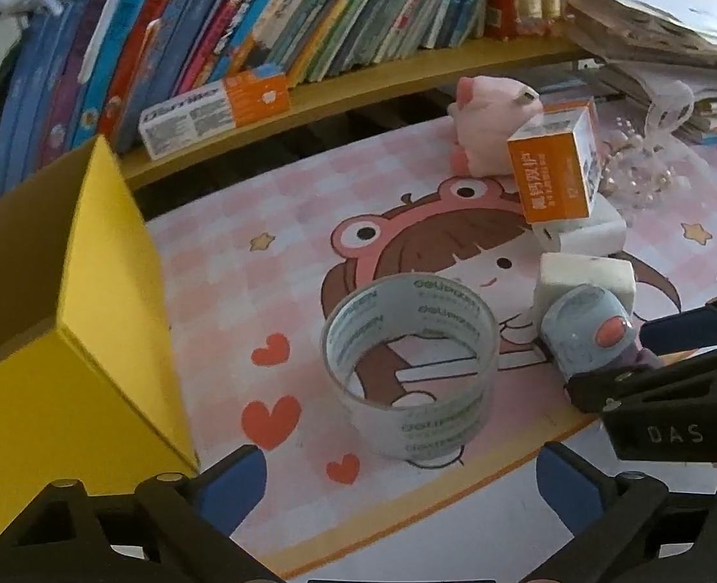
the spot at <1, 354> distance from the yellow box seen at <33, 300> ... 6.3 centimetres.
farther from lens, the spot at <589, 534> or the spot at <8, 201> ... The spot at <8, 201>.
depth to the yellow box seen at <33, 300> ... 34.3 centimetres.
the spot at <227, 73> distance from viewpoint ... 45.8 centimetres.
